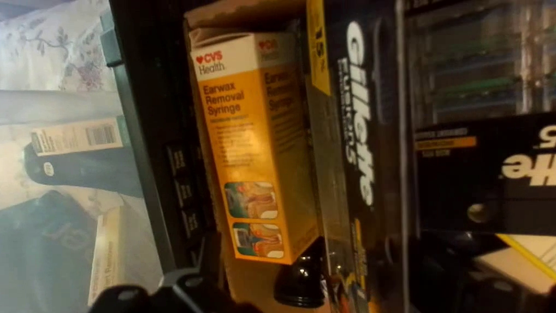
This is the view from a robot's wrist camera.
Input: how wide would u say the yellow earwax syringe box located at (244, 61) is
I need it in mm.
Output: ~55mm.
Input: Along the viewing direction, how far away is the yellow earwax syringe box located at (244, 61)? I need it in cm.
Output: ~20.7cm.
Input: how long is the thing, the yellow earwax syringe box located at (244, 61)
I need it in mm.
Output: ~131mm.
